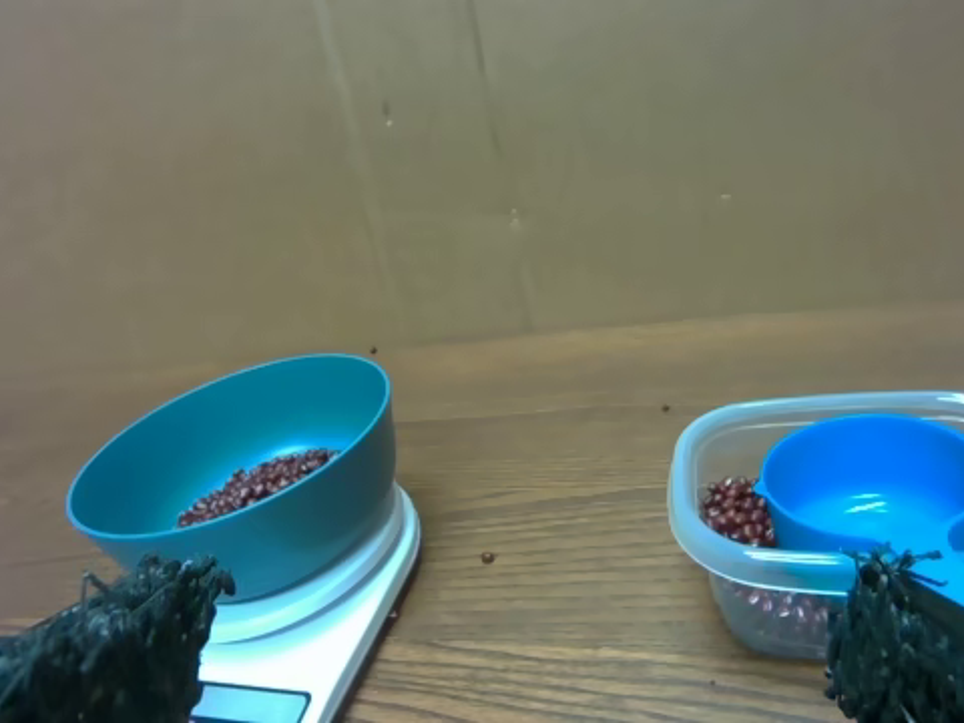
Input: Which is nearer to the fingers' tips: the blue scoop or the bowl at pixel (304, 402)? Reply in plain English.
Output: The blue scoop is closer.
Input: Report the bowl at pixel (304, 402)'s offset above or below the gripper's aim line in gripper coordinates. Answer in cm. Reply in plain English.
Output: The up/down move of the end effector in its own frame that lines it up with the bowl at pixel (304, 402) is 13.1cm down.
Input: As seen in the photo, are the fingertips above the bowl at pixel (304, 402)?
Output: No.
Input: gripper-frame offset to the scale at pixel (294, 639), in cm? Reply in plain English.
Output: 11.6cm to the left, 18.1cm down and 15.5cm forward to get there.
